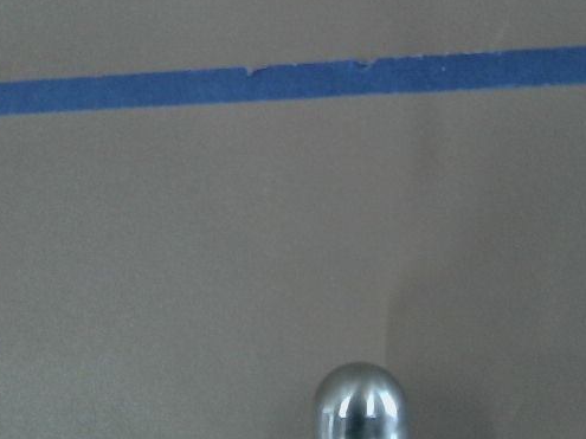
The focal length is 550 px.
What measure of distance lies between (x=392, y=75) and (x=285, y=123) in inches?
1.30

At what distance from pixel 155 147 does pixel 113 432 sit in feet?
0.319

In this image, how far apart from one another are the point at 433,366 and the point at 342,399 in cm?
3.6

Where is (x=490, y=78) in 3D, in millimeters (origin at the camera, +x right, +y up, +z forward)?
(54, 38, 148)

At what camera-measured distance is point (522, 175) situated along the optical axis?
151 mm

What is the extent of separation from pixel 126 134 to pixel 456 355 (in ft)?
0.392

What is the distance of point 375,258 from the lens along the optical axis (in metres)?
0.162

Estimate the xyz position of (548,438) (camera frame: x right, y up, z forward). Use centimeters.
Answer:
(7.7, -6.6, 16.1)

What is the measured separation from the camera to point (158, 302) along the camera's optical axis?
0.578ft

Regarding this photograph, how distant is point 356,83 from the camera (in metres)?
0.155

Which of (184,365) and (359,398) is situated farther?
(184,365)

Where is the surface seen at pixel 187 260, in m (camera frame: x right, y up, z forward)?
(-0.032, -0.013, 0.172)

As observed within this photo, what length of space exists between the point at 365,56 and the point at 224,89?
41 millimetres

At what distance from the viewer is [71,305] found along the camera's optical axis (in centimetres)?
18.2

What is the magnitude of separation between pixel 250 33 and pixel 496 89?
0.070 meters

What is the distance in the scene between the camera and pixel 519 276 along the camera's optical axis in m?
0.155

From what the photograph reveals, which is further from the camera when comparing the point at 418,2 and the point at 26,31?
the point at 26,31

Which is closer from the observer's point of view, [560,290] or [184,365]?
[560,290]

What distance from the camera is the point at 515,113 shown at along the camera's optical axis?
0.148 m

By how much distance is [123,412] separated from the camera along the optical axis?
185mm

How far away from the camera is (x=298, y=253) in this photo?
16.5 centimetres
